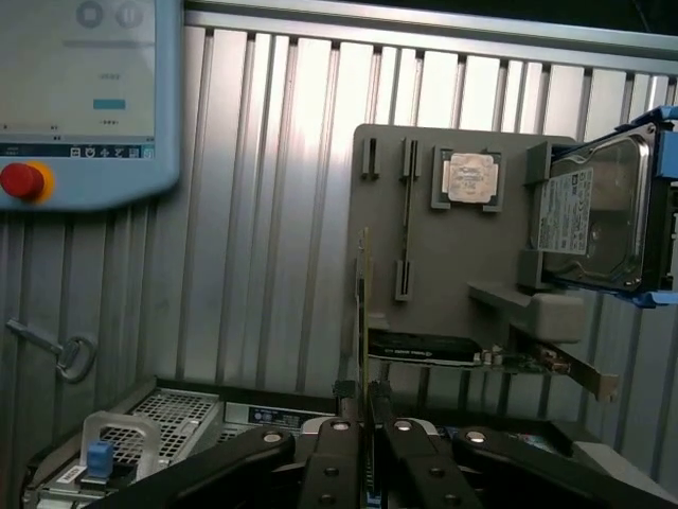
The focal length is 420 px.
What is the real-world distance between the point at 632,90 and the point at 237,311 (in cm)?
42.8

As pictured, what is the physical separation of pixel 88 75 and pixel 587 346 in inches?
20.56

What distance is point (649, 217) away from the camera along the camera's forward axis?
243mm

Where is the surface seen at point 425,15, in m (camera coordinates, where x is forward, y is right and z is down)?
(0.386, 0.082, -0.228)

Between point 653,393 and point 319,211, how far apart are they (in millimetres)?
369

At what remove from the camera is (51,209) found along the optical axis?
1.178 ft

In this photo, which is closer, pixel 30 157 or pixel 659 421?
pixel 30 157

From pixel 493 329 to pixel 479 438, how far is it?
0.315m

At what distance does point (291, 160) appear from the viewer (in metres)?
0.393

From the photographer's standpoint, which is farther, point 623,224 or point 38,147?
point 38,147

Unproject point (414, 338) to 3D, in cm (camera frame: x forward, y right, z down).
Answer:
(35.1, 6.5, 6.6)

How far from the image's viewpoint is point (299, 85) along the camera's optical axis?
1.282 ft

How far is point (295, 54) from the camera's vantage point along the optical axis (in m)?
0.393

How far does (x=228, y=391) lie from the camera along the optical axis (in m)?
0.391

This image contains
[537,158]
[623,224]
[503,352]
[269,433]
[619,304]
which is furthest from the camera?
[619,304]

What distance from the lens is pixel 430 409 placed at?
0.394 meters

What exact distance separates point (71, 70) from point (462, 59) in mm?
354

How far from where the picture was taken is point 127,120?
361mm

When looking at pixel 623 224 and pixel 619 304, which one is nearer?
pixel 623 224

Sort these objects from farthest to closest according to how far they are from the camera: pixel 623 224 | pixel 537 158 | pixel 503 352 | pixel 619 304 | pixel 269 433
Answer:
pixel 619 304
pixel 537 158
pixel 503 352
pixel 623 224
pixel 269 433

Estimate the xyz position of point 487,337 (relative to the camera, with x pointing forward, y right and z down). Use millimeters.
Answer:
(392, 141, 73)

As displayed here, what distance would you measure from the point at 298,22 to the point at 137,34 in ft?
0.470

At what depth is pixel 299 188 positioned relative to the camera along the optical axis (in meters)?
0.393
